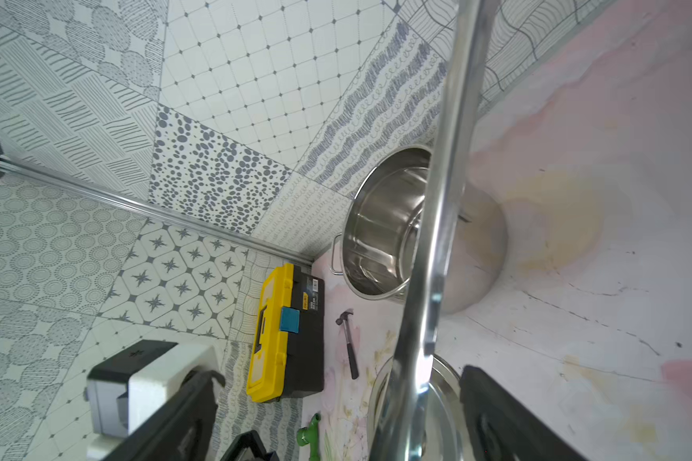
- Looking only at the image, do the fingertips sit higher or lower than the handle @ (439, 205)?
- Lower.
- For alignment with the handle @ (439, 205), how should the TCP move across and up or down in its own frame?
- 1.3 inches to the right / 2.3 inches up.
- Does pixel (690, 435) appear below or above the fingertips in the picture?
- Below.
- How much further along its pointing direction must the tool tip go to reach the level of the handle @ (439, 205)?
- 0.6 inches.
